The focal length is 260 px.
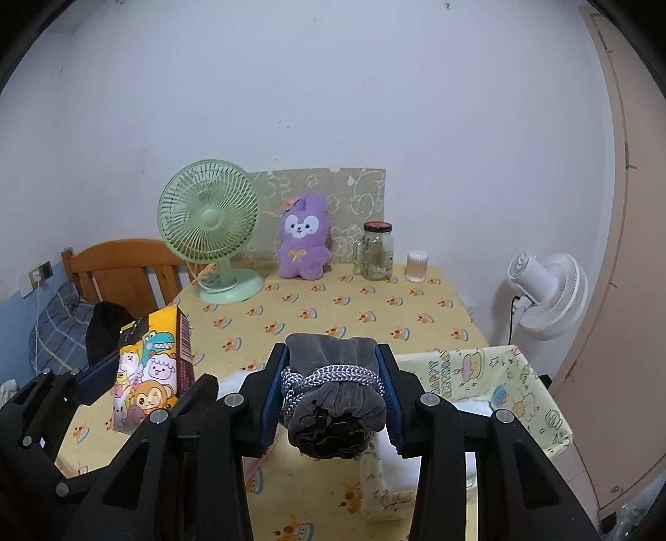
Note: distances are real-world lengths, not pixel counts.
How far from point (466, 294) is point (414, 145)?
0.511 m

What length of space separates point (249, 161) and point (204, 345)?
513 millimetres

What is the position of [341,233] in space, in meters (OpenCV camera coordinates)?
(0.028, -0.154, 0.728)

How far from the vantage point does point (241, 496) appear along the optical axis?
0.043 meters

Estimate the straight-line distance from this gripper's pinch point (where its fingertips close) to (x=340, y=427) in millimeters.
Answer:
52

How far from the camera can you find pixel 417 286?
0.621 m

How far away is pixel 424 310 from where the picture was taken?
0.519m

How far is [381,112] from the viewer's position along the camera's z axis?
0.567m

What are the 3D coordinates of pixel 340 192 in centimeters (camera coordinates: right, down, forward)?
(2.5, -25.9, 67.7)

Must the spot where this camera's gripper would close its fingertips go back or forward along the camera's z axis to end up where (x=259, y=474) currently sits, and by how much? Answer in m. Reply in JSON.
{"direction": "forward", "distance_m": 0.091}

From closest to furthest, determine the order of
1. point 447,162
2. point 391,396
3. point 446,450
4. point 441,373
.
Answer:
1. point 446,450
2. point 391,396
3. point 441,373
4. point 447,162

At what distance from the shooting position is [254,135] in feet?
1.995

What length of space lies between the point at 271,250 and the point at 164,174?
0.460 metres

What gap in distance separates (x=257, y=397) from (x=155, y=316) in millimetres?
98

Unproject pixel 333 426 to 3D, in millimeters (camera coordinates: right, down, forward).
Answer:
(1, 48, 79)

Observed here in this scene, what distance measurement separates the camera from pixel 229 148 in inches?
24.52

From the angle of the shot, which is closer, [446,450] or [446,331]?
[446,450]

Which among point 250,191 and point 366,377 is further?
point 250,191

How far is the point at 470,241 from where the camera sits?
0.709 m

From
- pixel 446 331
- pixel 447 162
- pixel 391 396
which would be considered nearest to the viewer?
pixel 391 396

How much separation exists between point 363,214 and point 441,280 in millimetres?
283

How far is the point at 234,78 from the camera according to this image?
1.707 feet

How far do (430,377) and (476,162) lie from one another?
0.658m

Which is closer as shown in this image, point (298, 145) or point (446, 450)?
point (446, 450)

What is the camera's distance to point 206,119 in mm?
577

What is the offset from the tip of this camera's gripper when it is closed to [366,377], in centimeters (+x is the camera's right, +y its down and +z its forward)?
(1.1, -0.4, -4.3)

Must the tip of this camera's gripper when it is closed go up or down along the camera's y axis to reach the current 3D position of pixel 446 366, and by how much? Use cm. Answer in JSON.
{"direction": "down", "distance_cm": 5.3}
